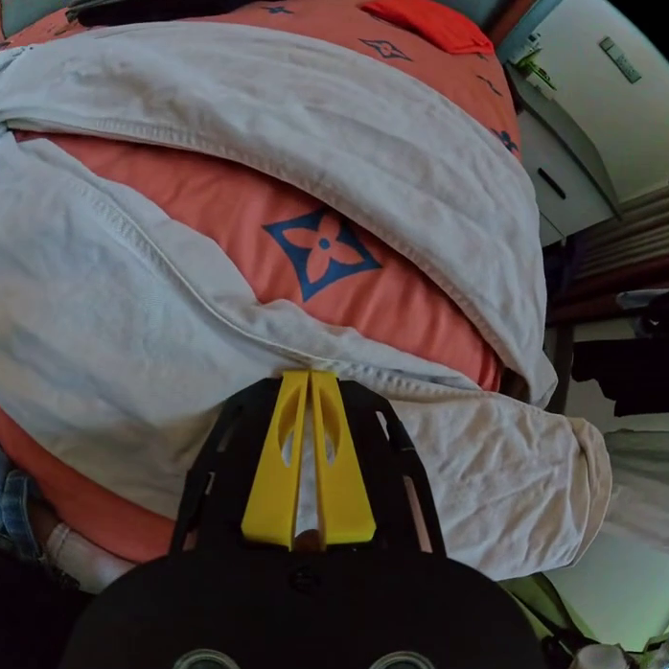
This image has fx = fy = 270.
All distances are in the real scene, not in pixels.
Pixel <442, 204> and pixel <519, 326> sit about 163 millimetres from each other.
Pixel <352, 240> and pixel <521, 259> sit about 211 millimetres from each other.
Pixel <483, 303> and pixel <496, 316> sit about 26 millimetres from each other.
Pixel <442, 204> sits 251 millimetres from the camera.
